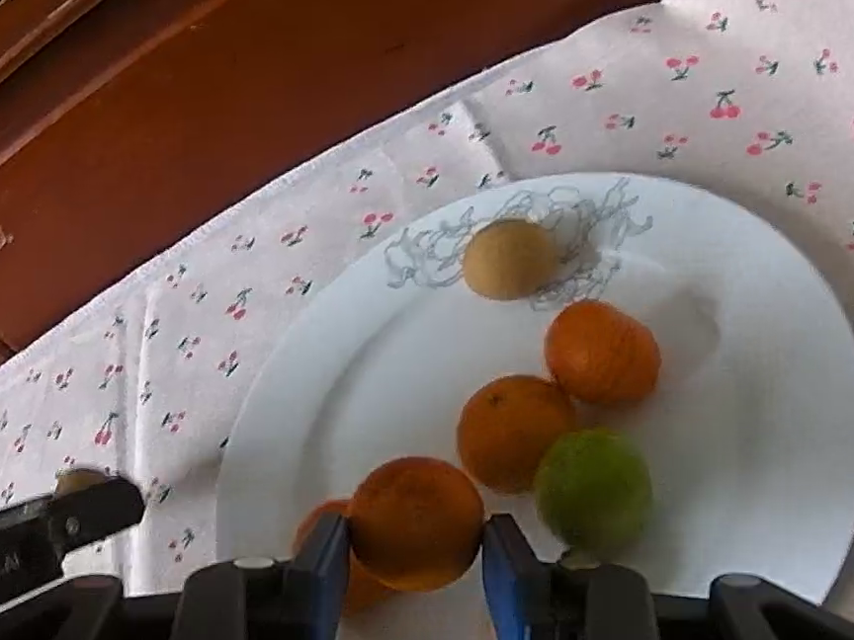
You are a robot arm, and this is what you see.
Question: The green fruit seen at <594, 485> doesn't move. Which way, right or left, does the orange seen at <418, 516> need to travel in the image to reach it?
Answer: Right

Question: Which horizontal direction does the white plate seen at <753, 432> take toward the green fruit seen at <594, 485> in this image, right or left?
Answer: Left

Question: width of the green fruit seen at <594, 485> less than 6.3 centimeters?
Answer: Yes

